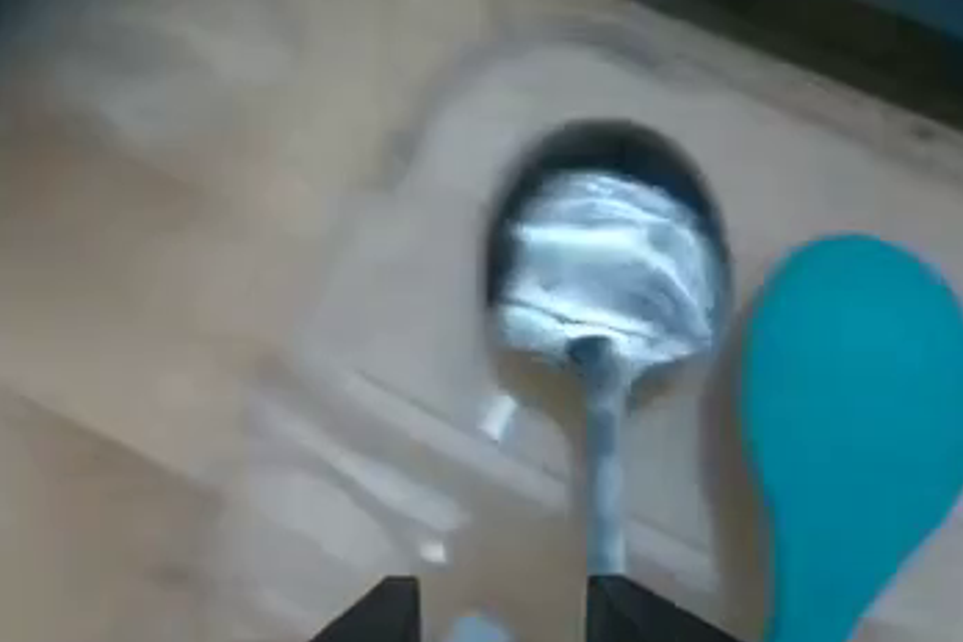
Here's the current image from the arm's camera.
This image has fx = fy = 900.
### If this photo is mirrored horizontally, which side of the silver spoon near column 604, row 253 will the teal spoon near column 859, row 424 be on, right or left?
Left

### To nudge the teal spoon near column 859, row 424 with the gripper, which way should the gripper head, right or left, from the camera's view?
Right

